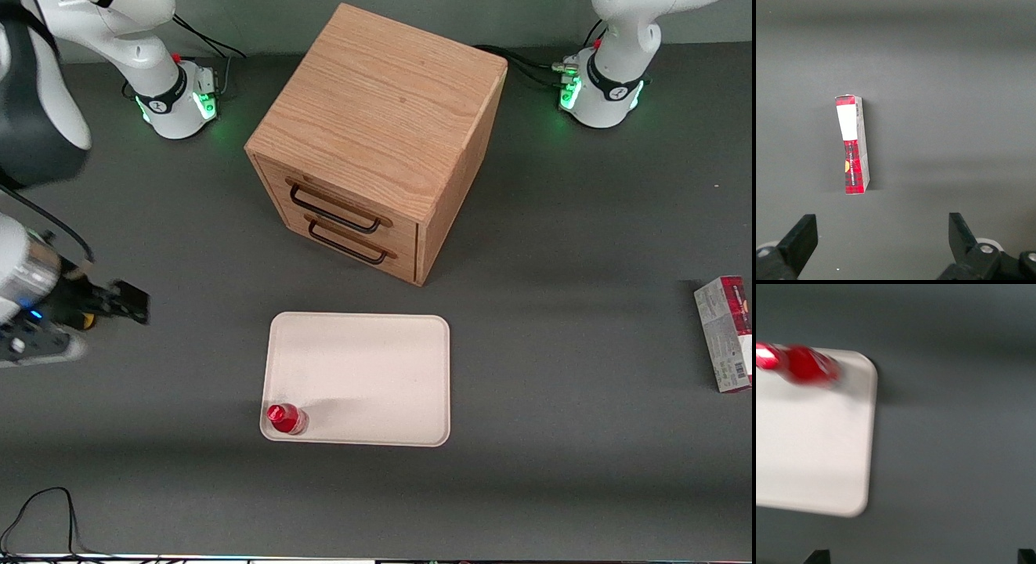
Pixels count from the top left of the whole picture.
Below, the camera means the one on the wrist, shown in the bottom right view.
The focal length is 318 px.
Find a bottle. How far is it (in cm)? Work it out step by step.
Location: (797, 364)
Edges: (789, 382), (800, 345)
Span in the image = √((800 − 789)² + (382 − 345)²) = 39 px
True span ≈ 4.5 cm
Distance from the camera = focal length × true span ÷ span in the image = 318 × 4.5 ÷ 39 = 36.7 cm
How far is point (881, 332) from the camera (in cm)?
50.2
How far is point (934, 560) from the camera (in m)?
0.538
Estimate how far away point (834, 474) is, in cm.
52.6
